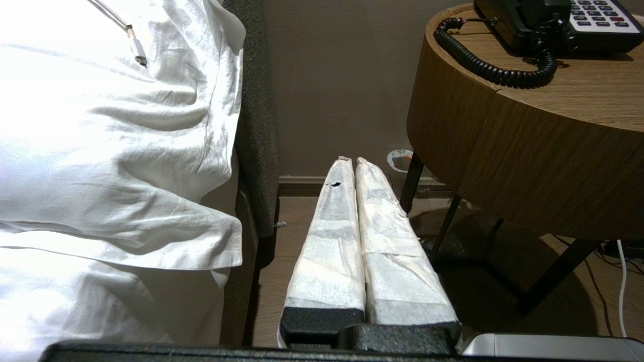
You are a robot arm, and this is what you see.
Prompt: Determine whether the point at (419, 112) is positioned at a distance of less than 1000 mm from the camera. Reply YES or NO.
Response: YES

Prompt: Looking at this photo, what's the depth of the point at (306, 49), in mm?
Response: 717 mm

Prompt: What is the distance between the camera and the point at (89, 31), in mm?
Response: 304 mm

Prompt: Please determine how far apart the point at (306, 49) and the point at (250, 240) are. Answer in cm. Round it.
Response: 44 cm

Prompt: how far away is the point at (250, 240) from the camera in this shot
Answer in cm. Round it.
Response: 69 cm

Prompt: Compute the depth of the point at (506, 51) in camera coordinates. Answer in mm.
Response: 418 mm

